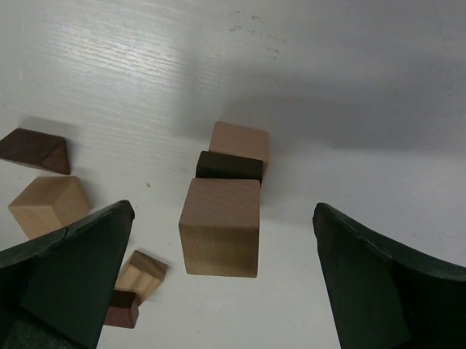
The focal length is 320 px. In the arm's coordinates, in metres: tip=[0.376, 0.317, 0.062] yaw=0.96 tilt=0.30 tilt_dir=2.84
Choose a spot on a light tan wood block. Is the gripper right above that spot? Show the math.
Light tan wood block: pixel (52, 203)
Spot straight below the gripper: (221, 209)
Offset right in the picture ≈ -0.103 m
Offset up in the picture ≈ -0.020 m
Picture right, in the arm's axes = (cos(yaw), sin(yaw)) = (cos(0.96), sin(0.96)) = (0.574, 0.819)
Picture up, in the arm's axes = (-sin(yaw), cos(yaw)) = (-0.819, 0.574)
Move = offset right × picture right + offset up × picture up = -0.103 × (0.574, 0.819) + (-0.020) × (-0.819, 0.574) = (-0.043, -0.096) m
New position = tip + move = (0.376, 0.317) + (-0.043, -0.096) = (0.333, 0.221) m
Length of the move = √((-0.043)² + (-0.096)²) = 0.105 m
Lined up (within 0.02 m)? 0.105 ≥ 0.02, so no
